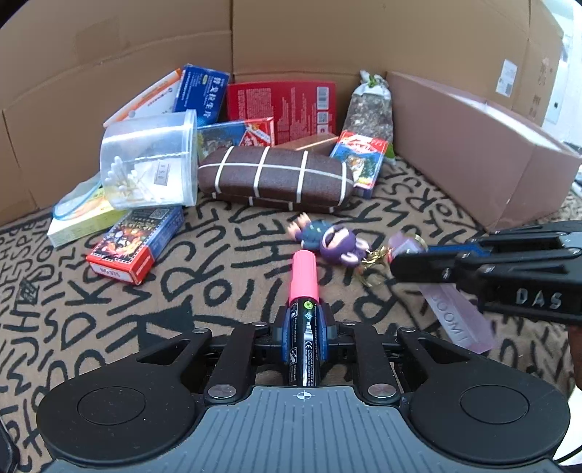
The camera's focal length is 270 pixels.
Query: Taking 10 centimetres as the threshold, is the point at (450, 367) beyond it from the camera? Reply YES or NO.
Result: NO.
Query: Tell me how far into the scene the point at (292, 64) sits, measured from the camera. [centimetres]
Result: ~30.2 centimetres.
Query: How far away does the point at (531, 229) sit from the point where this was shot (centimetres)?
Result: ~13.6 centimetres.
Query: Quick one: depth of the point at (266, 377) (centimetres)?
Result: ~14.2 centimetres.
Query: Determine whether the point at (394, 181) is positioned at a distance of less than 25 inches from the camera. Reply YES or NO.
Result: YES.
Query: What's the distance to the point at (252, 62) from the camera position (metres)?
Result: ~0.285 metres.
